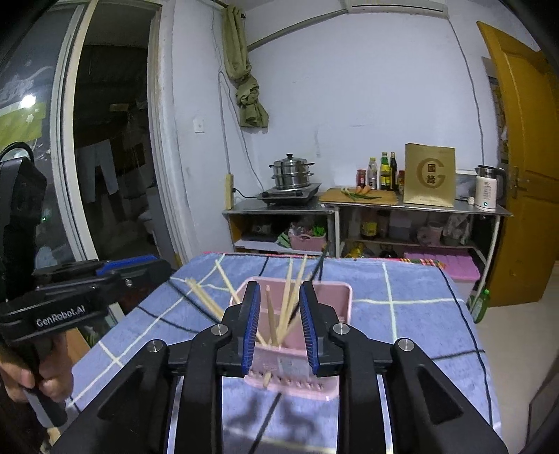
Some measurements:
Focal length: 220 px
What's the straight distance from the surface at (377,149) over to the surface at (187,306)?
about 145.6 centimeters
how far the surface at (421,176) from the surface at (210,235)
about 129.2 centimeters
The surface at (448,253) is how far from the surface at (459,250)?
about 12.0 centimeters
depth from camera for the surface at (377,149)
about 130.8 centimeters
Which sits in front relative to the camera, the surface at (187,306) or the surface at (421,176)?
the surface at (187,306)
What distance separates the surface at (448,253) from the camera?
about 113.6 centimeters
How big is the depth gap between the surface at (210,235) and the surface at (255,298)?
about 125.0 centimeters
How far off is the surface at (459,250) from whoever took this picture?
about 111.8 centimeters
